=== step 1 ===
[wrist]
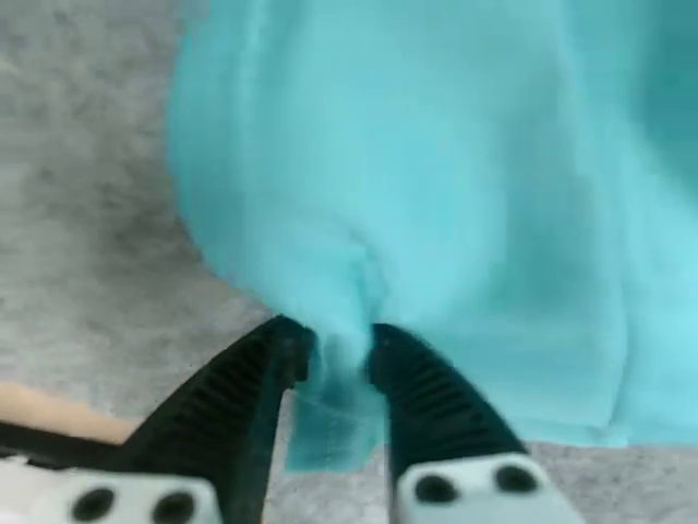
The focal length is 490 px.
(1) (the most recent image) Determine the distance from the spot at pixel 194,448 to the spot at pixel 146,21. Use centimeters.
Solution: 7.0 cm
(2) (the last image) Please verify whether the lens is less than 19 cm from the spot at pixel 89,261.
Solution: yes
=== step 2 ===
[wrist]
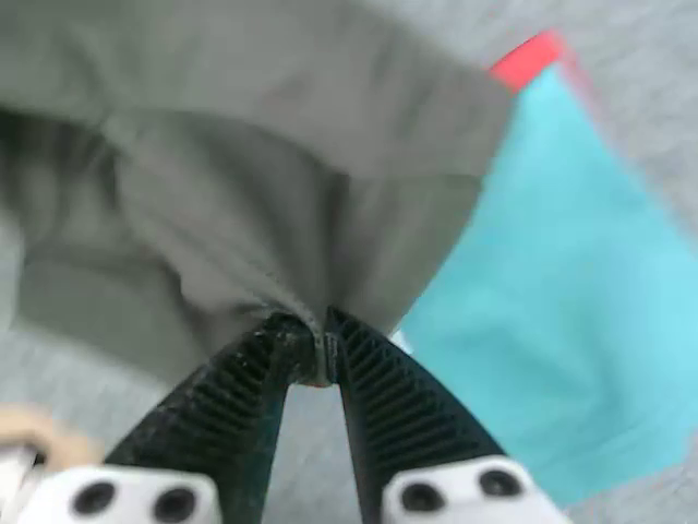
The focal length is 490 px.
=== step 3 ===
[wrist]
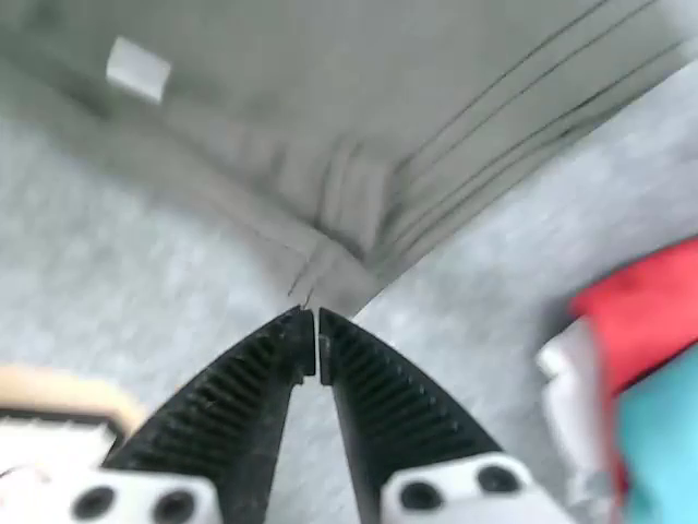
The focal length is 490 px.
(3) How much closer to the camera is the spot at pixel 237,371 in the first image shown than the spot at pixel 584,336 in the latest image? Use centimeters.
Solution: 9.0 cm
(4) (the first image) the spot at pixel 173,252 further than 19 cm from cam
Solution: no
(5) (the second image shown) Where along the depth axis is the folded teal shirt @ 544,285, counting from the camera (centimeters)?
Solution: 23.3 cm
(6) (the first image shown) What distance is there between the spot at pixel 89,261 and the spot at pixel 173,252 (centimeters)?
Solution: 1.8 cm
